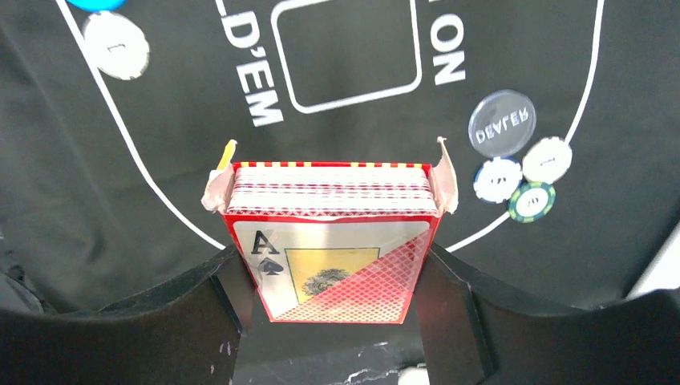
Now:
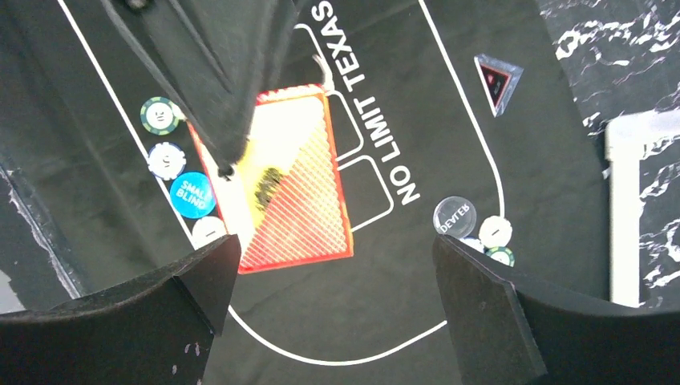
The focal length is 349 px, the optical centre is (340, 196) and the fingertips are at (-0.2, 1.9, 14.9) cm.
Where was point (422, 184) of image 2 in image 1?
[476, 58]
